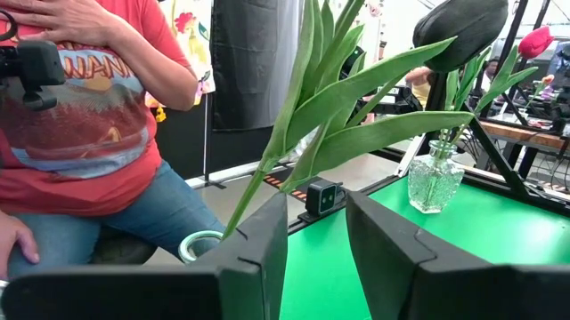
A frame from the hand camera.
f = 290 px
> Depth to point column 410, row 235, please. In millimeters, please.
71mm
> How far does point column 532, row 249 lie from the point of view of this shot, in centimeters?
44.6cm
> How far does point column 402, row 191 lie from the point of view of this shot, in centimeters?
59.1cm
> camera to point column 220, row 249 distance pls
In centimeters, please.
6.5cm
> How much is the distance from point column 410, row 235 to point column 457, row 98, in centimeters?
47.0cm
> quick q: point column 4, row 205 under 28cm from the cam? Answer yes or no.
no
